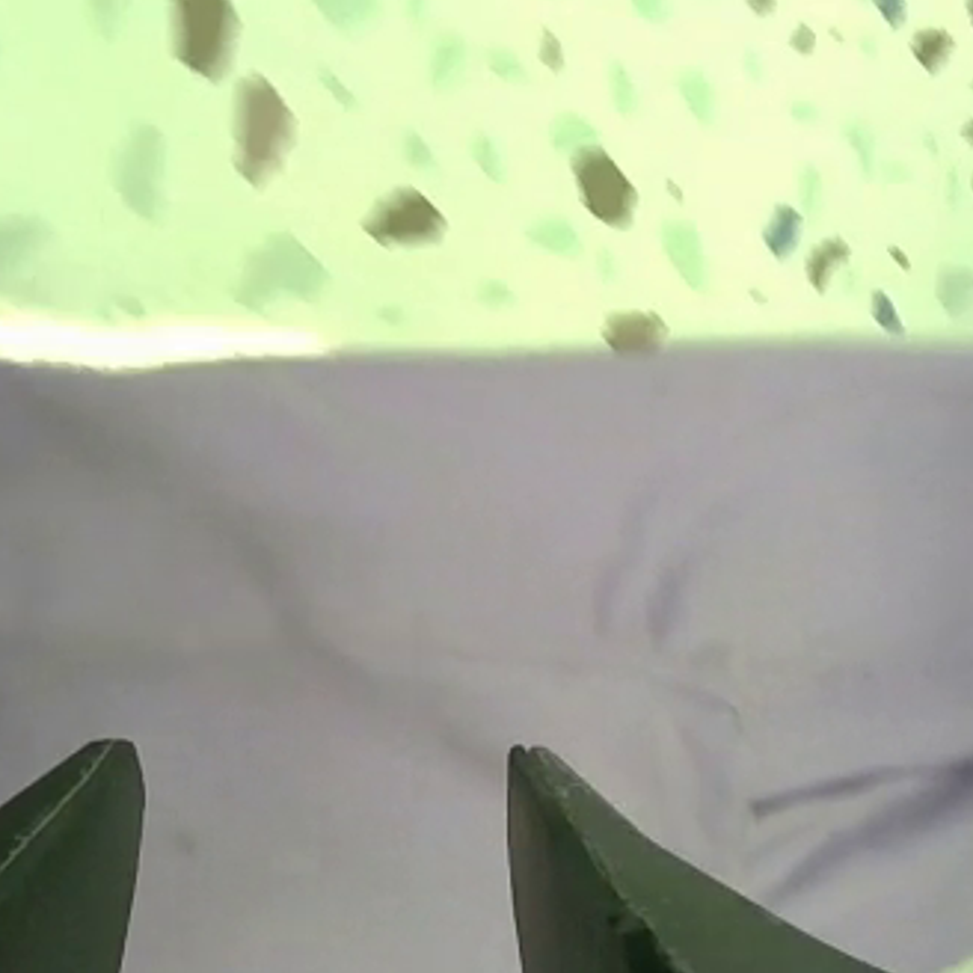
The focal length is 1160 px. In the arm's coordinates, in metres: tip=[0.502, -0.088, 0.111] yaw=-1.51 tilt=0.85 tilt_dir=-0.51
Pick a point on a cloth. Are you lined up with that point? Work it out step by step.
Cloth: pixel (894, 630)
Spot straight below the gripper: (73, 625)
Error right in the image ≈ 0.284 m
Error up in the image ≈ -0.031 m
Image right, in the arm's axes = (cos(yaw), sin(yaw)) = (cos(-1.51), sin(-1.51)) = (0.061, -0.998)
Image up, in the arm's axes = (-sin(yaw), cos(yaw)) = (0.998, 0.061)
Move = error right × image right + error up × image up = 0.284 × (0.061, -0.998) + (-0.031) × (0.998, 0.061) = (-0.014, -0.285) m
Goal = tip + move = (0.502, -0.088) + (-0.014, -0.285) = (0.488, -0.373) m
Distance to move = √((-0.014)² + (-0.285)²) = 0.285 m
Lined up (within 0.02 m)? 0.285 ≥ 0.02, so no
